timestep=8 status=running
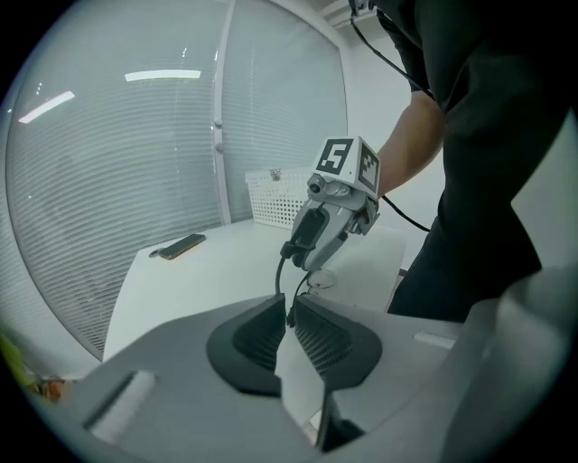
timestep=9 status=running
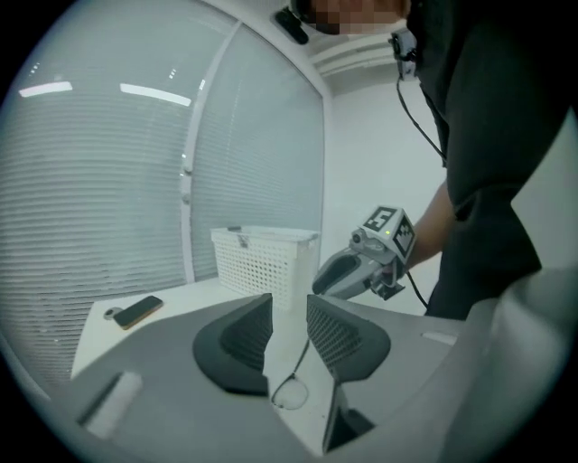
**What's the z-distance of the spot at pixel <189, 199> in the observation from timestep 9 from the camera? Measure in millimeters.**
439 millimetres

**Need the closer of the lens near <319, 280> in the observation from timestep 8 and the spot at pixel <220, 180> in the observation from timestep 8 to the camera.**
The lens near <319, 280> in the observation from timestep 8

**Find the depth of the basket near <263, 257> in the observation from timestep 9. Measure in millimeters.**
364 millimetres

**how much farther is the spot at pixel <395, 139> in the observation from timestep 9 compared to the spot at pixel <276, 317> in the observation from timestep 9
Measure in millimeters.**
577 millimetres

